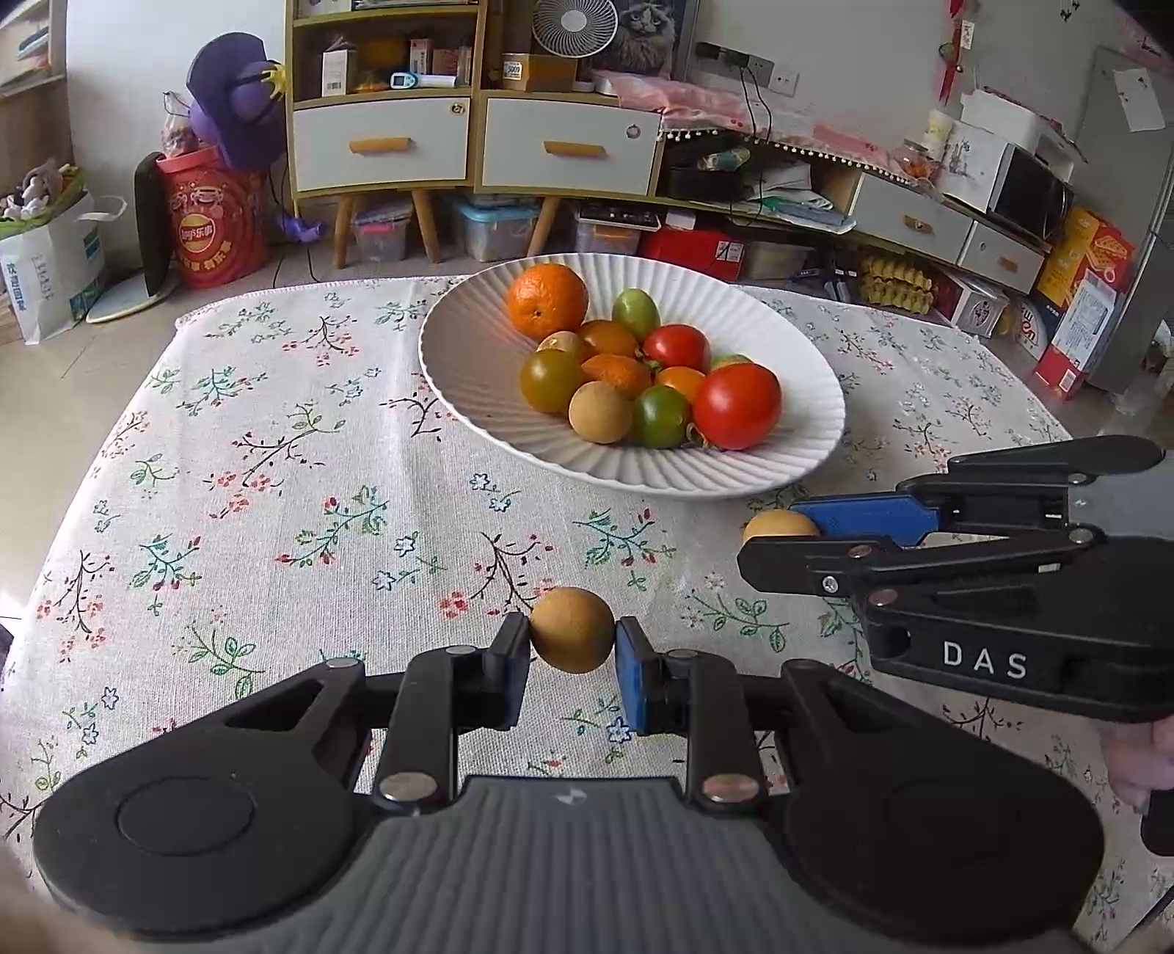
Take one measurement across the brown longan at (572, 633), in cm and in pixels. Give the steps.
Actual size: about 2.4 cm
Opposite edges: (572, 587), (572, 674)
Size in pixels = 674 - 587 = 87 px
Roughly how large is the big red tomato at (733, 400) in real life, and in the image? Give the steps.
Actual size: about 3.6 cm
Opposite edges: (708, 373), (766, 436)
Size in pixels = sqrt((766 - 708)^2 + (436 - 373)^2) = 86 px
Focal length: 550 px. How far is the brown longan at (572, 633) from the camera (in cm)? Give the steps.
Distance = focal length * actual size / size in pixels = 550 * 2.4 / 87 = 15.2 cm
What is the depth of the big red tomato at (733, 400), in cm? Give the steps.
Distance = focal length * actual size / size in pixels = 550 * 3.6 / 86 = 23.0 cm
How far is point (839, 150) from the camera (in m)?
0.988
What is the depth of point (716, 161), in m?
0.978
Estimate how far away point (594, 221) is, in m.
1.085
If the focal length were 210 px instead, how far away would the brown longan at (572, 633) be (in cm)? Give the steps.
Distance = focal length * actual size / size in pixels = 210 * 2.4 / 87 = 5.8 cm
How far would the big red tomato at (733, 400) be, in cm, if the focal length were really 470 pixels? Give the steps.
Distance = focal length * actual size / size in pixels = 470 * 3.6 / 86 = 19.7 cm
